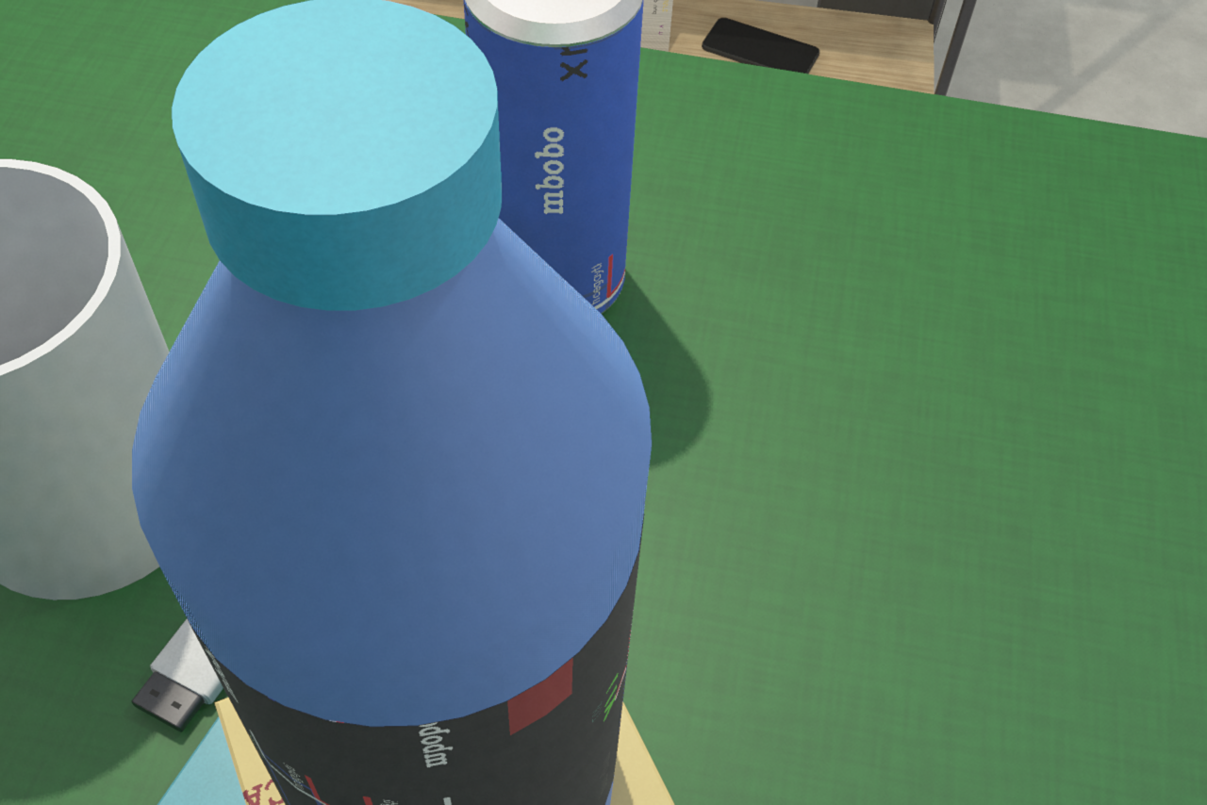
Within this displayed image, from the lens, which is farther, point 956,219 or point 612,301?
point 956,219

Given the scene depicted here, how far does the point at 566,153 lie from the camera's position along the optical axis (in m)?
0.39

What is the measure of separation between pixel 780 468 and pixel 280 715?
28.5 cm

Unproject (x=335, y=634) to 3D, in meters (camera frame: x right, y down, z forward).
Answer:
(-0.030, 0.026, 0.142)

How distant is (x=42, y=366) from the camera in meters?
0.31

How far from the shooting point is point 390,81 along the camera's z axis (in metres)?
0.12

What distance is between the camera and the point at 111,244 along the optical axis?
333 mm

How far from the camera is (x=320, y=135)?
11.5cm

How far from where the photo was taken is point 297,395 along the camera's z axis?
13.0 centimetres

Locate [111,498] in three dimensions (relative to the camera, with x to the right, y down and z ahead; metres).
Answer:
(-0.141, 0.027, 0.363)

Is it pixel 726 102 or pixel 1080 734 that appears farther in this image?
pixel 726 102

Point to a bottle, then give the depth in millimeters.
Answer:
(390,431), 131 millimeters

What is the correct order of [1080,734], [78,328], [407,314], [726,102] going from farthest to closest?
[726,102]
[1080,734]
[78,328]
[407,314]

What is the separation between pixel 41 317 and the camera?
0.40 metres

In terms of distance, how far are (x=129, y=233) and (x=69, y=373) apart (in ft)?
0.58

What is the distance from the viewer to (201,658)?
0.38 m

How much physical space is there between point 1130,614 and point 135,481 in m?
0.34

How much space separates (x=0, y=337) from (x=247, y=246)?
32.2 cm
